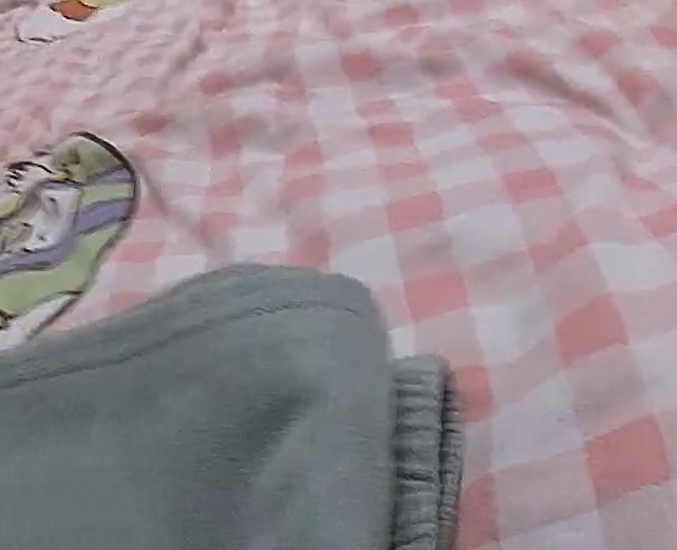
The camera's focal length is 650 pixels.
Query: How far from the ribbed waistband @ column 414, row 543 is the spot at pixel column 437, row 127? Give it in m. Number only.
Result: 0.188
Query: When you look at this photo, can you tell me which of the two, the ribbed waistband @ column 414, row 543 or the spot at pixel column 583, row 80, is positioned farther away from the camera that took it?
Result: spot at pixel column 583, row 80
Query: Camera distance of the spot at pixel column 124, row 56? Give it in m. Number only.
Result: 0.463
Query: Tell me if the spot at pixel column 485, row 291 is beyond 0.1 meters from the camera.
Result: yes
Query: Determine whether the spot at pixel column 511, row 25 or the spot at pixel column 437, row 127 is closer to the camera.
Result: spot at pixel column 437, row 127
